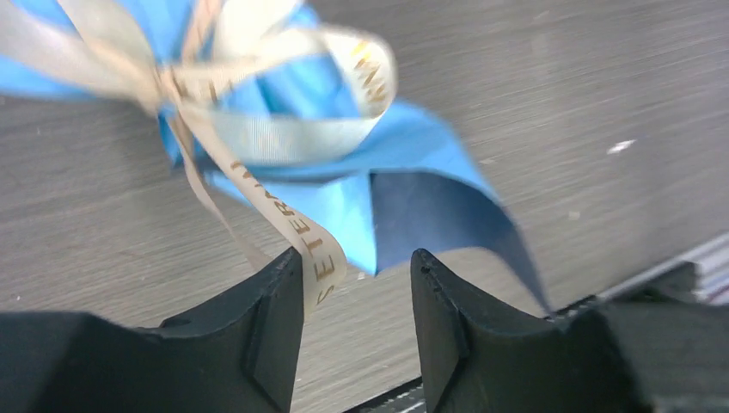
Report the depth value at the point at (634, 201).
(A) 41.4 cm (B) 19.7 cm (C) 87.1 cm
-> A
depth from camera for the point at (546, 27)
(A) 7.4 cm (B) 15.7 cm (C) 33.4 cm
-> C
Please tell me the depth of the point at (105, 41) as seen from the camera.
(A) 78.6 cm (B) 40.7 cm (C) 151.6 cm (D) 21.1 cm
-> D
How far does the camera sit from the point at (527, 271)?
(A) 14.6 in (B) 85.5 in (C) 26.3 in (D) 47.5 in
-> A
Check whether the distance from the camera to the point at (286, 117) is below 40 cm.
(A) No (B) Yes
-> B
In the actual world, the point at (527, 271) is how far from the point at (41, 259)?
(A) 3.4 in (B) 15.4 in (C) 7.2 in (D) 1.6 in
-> B
